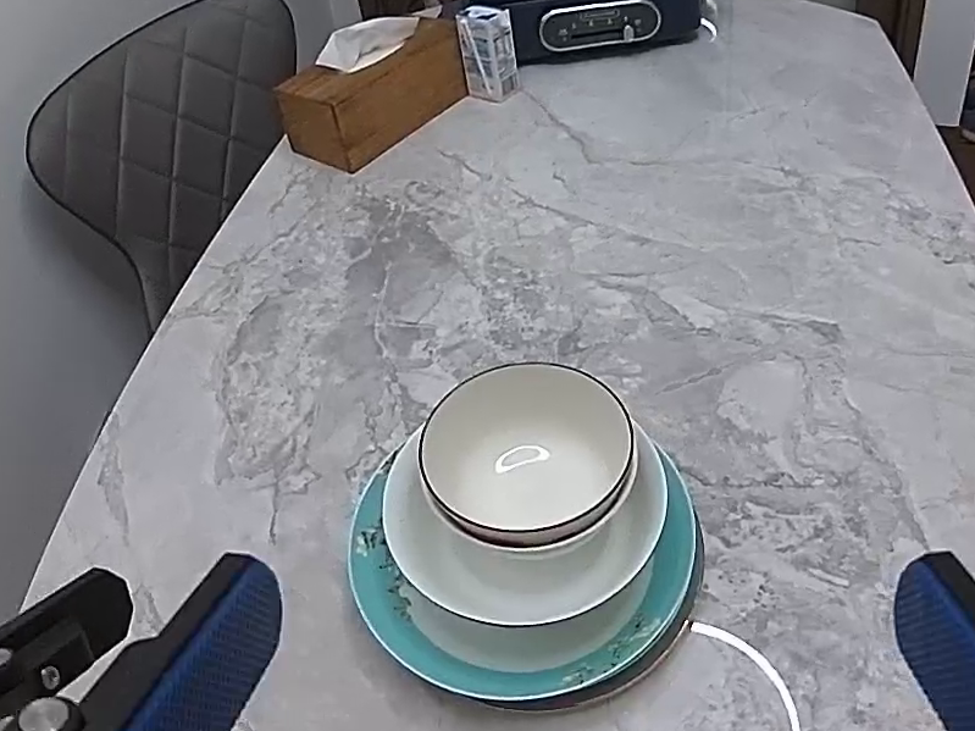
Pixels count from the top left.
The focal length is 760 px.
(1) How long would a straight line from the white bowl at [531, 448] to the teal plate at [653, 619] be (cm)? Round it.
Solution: approx 12 cm
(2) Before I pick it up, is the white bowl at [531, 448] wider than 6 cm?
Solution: Yep
